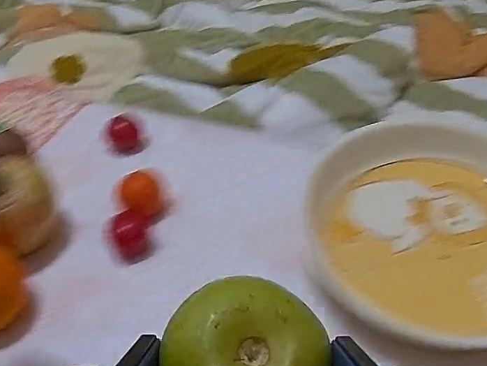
Picture a shutter sliding down over the image from the top. Which gets covered first: the green apple or the small orange fruit near [139, 192]?
[A] the green apple [B] the small orange fruit
Answer:
B
Which way should a wrist camera swing, left or right, to re-center its view from the small orange fruit near [139, 192] to the green apple?
[A] left [B] right
Answer:
B
If two balls were rolled at equal speed straight from the camera, one to the green apple and one to the small orange fruit near [139, 192], which object would be hit first, the small orange fruit near [139, 192] or the green apple?
[A] the green apple [B] the small orange fruit
Answer:
A
If I poke the right side of the small orange fruit near [139, 192], as seen in the image, does it move closer to the green apple?
[A] yes [B] no
Answer:
B
In a NumPy image array indexed as img[row, col] with row 0 at the top, is the row index of the small orange fruit near [139, 192] larger than that of the green apple?
[A] no [B] yes
Answer:
A
